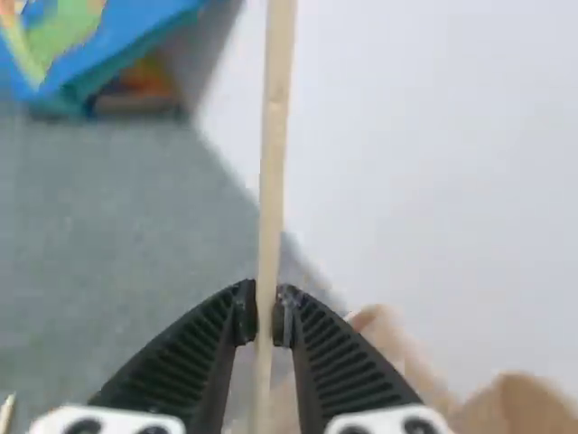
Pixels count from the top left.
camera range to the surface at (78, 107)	445 millimeters
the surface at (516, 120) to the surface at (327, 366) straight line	291 millimeters
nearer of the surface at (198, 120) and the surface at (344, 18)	The surface at (344, 18)
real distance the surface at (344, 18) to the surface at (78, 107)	297 millimeters
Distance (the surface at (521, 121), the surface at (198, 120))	375 millimeters
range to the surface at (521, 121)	310 millimeters
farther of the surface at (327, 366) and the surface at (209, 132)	The surface at (209, 132)
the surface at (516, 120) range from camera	312 millimeters
